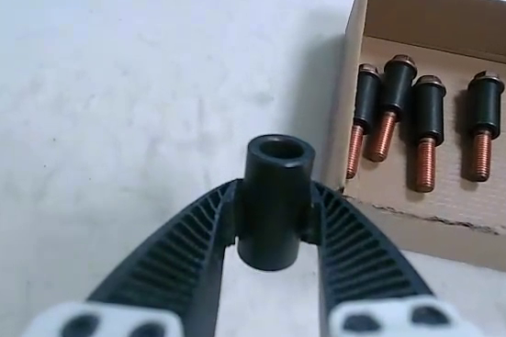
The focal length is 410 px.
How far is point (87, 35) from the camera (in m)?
0.271
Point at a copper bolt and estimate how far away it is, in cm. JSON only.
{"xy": [380, 144], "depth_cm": 23.0}
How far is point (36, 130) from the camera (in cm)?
23.0
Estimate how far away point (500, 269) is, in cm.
20.4
